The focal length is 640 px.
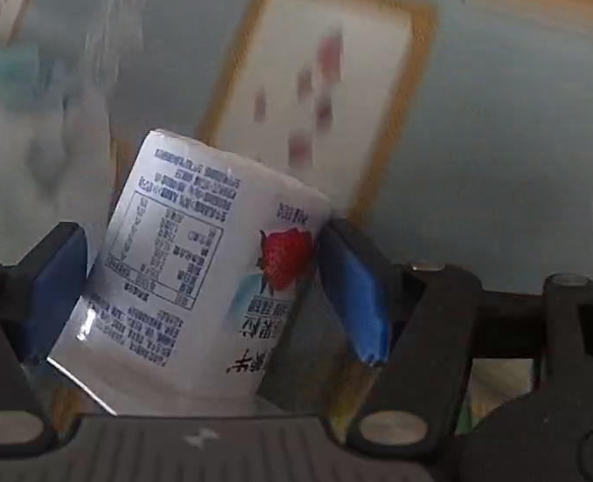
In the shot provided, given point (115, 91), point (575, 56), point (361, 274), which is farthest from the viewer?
point (115, 91)

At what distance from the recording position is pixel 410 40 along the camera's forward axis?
0.533 feet

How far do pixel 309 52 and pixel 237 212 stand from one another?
80 mm

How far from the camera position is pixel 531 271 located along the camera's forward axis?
5.58 inches

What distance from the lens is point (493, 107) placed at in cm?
14.9

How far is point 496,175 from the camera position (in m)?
0.15

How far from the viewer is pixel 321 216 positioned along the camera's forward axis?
12.8cm

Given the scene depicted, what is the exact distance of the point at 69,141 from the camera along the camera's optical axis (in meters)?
0.23

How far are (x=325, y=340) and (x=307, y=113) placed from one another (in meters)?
0.06

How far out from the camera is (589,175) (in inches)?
5.29

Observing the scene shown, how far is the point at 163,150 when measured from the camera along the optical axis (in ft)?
0.40

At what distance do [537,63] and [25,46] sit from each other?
21.6 centimetres

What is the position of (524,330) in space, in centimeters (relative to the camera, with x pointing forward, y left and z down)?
(9.0, -3.2, 1.4)

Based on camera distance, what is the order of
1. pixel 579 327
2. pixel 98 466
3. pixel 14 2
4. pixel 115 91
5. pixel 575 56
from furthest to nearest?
pixel 14 2 → pixel 115 91 → pixel 575 56 → pixel 579 327 → pixel 98 466

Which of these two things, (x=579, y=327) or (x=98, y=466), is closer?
(x=98, y=466)

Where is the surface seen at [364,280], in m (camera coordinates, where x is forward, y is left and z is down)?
(0.106, -0.011, 0.007)

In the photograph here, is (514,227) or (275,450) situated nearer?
(275,450)

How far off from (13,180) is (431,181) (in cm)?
13.5

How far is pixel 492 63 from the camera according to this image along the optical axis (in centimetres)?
14.9

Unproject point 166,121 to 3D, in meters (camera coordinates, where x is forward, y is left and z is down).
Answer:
(0.213, 0.043, -0.039)

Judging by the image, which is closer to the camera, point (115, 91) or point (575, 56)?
point (575, 56)

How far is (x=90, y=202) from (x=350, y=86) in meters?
0.10

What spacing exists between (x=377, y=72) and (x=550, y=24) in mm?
48
